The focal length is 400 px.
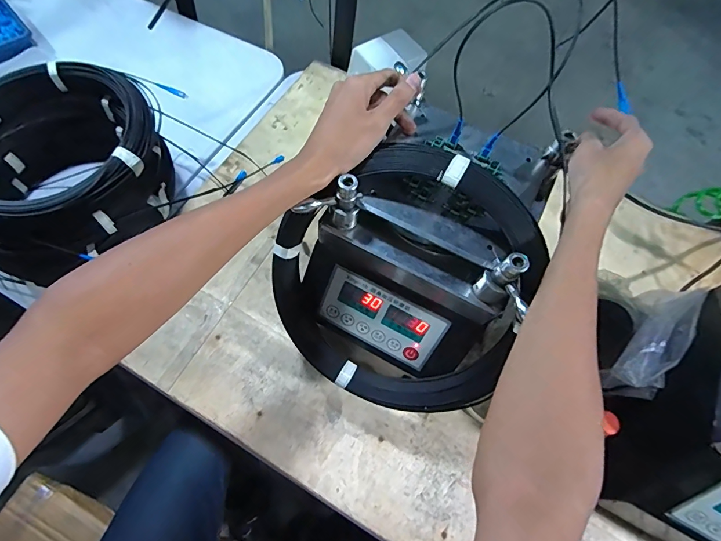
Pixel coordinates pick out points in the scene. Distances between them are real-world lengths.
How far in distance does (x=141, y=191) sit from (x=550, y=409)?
600mm

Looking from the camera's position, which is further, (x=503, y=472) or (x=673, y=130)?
(x=673, y=130)

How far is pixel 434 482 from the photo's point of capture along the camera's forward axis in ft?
1.842

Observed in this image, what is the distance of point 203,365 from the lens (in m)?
0.586

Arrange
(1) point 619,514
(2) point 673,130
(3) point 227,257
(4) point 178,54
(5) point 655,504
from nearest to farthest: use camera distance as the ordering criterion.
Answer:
(3) point 227,257, (5) point 655,504, (1) point 619,514, (4) point 178,54, (2) point 673,130

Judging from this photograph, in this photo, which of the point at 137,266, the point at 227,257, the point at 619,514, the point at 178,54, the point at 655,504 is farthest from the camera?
the point at 178,54

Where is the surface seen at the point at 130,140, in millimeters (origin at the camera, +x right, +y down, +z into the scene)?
(-335, -187, 550)

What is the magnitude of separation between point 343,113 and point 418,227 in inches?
5.37

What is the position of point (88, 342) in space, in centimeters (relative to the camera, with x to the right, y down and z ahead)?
(-19.5, 5.1, 26.3)

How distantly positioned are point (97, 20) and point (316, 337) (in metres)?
1.025

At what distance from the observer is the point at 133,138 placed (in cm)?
55.1

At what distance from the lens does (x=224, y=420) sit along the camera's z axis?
21.88 inches

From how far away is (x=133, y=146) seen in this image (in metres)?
0.550

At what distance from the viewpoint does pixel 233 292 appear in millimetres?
647

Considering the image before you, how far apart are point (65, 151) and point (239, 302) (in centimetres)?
45.7

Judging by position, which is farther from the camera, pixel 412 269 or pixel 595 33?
pixel 595 33

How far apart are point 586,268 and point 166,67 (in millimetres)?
974

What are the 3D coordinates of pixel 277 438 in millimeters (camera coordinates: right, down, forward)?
(-123, 243, 559)

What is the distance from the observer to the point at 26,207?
1.590 ft

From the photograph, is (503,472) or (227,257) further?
(227,257)

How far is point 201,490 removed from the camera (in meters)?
0.581

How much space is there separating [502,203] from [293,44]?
5.800 ft

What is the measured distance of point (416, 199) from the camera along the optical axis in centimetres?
43.2
